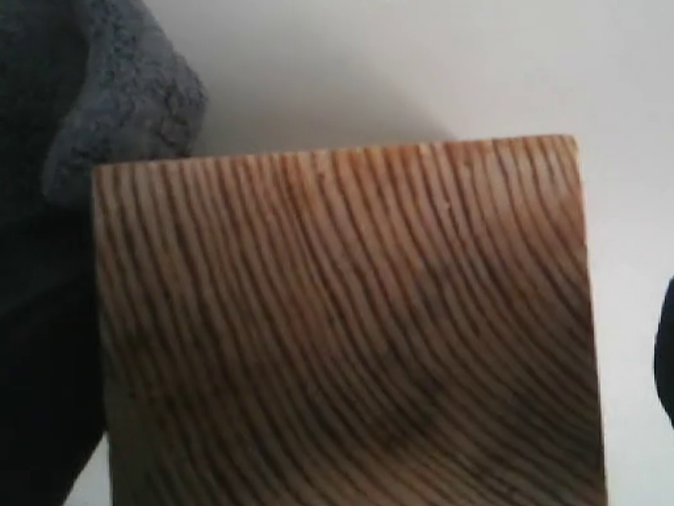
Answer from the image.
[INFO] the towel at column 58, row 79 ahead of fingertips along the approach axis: 4.7 centimetres
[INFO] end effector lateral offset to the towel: left 7.6 centimetres
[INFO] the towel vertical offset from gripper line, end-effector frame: up 4.1 centimetres
